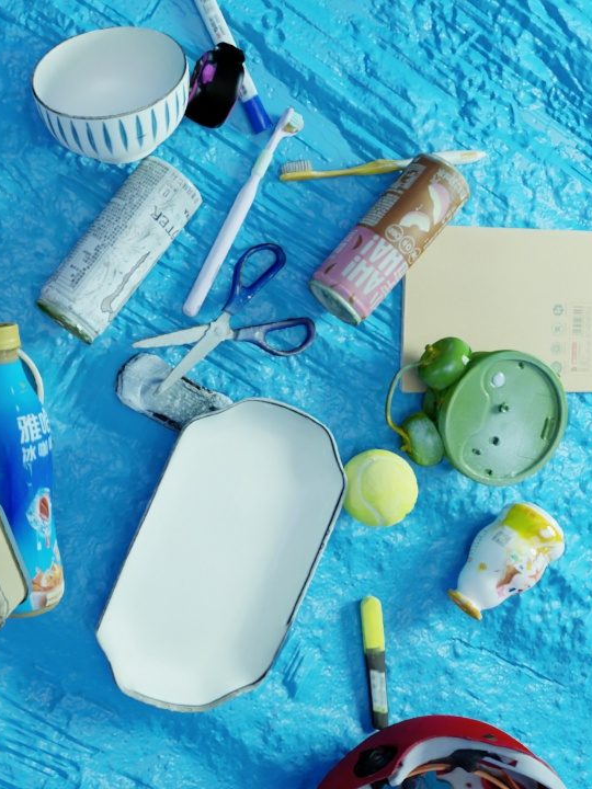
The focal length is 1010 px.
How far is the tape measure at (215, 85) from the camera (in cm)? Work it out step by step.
Edge pixels: (224, 42), (202, 126)
Real span ~ 6.8 cm
Span in the image = sqrt((224 - 202)**2 + (126 - 42)**2) = 87 px
Distance from the camera = focal length * real span / span in the image = 1010 * 6.8 / 87 = 78.9 cm
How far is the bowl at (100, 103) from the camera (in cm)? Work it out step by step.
Edge pixels: (31, 84), (188, 84)
Real span ~ 11.9 cm
Span in the image = 188 - 31 = 157 px
Distance from the camera = focal length * real span / span in the image = 1010 * 11.9 / 157 = 76.6 cm
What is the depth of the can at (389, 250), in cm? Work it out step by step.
Edge pixels: (453, 165), (328, 310)
Real span ~ 15.9 cm
Span in the image = sqrt((453 - 328)**2 + (310 - 165)**2) = 191 px
Distance from the camera = focal length * real span / span in the image = 1010 * 15.9 / 191 = 84.1 cm
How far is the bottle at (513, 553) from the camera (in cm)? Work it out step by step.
Edge pixels: (458, 606), (549, 515)
Real span ~ 11.3 cm
Span in the image = sqrt((549 - 458)**2 + (606 - 515)**2) = 129 px
Distance from the camera = focal length * real span / span in the image = 1010 * 11.3 / 129 = 88.5 cm
